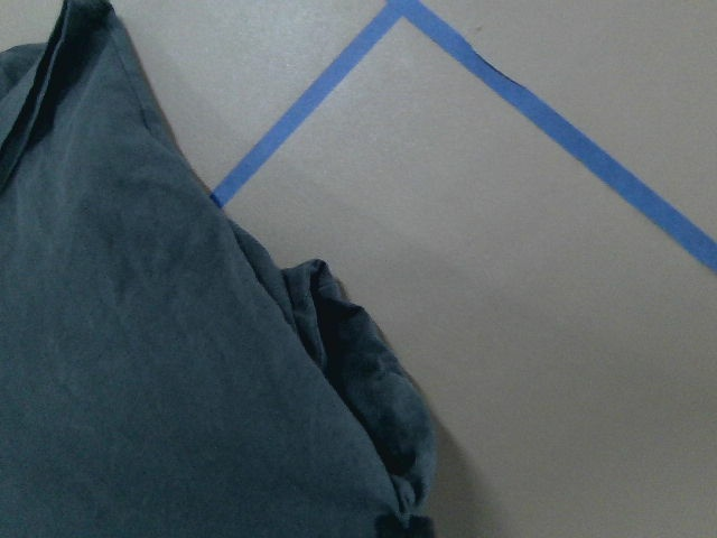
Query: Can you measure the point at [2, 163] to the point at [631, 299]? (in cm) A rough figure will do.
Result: Looks like 32 centimetres.
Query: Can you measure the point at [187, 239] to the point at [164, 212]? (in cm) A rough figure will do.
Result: Looks like 2 centimetres.
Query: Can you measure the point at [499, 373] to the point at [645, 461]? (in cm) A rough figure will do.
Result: Looks like 6 centimetres.
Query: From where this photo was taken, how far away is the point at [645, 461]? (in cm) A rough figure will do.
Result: Around 20 centimetres.
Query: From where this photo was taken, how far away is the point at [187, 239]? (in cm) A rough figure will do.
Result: 24 centimetres or so.
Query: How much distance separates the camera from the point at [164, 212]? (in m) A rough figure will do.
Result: Around 0.24 metres.
